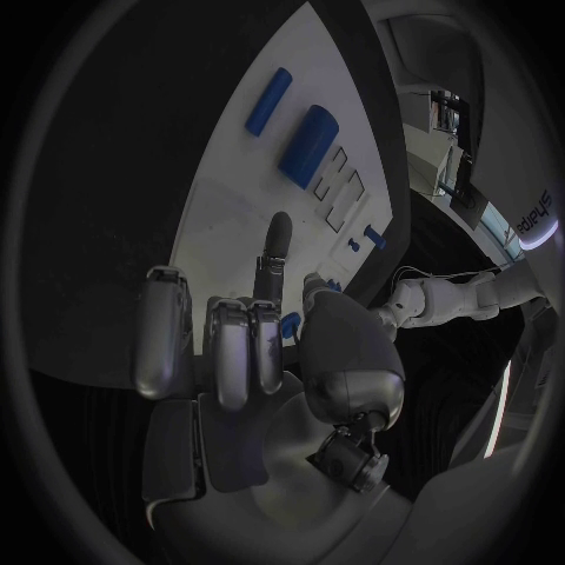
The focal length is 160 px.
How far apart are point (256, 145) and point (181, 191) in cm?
7.3

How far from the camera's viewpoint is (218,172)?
0.12 m

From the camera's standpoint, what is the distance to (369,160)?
7.44 inches

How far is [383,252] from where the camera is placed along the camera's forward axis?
15.85 inches

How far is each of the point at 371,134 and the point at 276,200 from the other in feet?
0.54

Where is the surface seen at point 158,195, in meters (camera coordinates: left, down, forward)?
(0.104, -0.060, 0.106)

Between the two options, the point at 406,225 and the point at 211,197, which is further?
the point at 406,225

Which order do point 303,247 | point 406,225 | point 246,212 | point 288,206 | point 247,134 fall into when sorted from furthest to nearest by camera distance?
point 406,225
point 303,247
point 288,206
point 246,212
point 247,134

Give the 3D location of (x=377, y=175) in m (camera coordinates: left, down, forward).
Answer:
(-0.167, -0.144, 0.214)

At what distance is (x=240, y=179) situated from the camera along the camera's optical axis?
13.3 centimetres

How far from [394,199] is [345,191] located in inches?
8.52

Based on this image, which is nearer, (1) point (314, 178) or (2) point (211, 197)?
(2) point (211, 197)

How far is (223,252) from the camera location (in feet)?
0.51

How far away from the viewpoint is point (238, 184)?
13.4cm

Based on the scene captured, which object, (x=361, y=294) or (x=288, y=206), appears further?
(x=361, y=294)

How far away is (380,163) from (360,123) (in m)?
0.09

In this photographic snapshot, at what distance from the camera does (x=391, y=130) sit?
175 mm

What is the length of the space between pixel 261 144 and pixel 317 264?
0.595ft

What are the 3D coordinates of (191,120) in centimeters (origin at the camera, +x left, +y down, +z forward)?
(6.7, -9.9, 8.6)

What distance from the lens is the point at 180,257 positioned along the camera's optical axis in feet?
0.43

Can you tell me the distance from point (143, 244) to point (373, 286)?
63.8 cm

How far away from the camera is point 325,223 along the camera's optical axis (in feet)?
0.72

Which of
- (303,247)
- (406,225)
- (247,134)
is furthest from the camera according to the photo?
(406,225)
